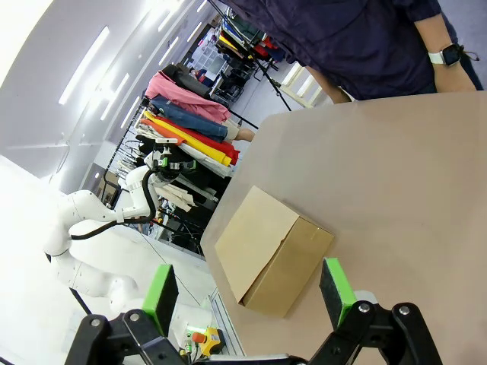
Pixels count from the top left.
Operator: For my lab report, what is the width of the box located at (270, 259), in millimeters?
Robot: 180 mm
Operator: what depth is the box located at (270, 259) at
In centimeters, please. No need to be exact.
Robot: 43 cm
